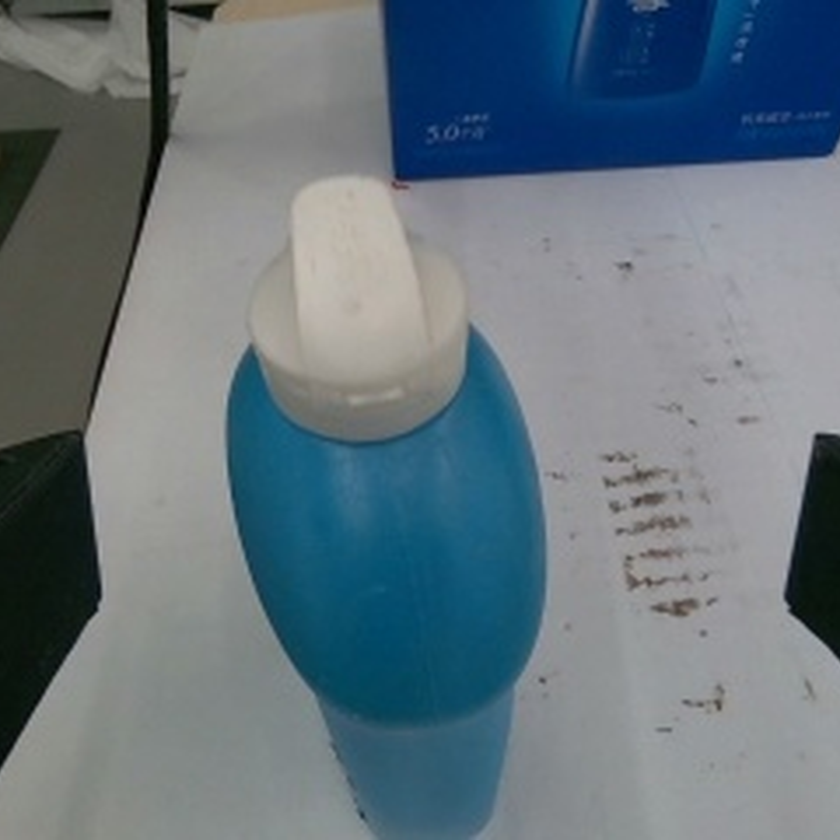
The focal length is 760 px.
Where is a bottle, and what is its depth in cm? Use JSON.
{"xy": [379, 446], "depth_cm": 11.2}
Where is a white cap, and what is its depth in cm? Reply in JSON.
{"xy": [358, 320], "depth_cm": 10.3}
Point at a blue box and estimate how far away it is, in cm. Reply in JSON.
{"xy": [537, 85], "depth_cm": 38.9}
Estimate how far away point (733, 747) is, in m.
0.242
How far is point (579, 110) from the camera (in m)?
0.399
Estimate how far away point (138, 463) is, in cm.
33.0
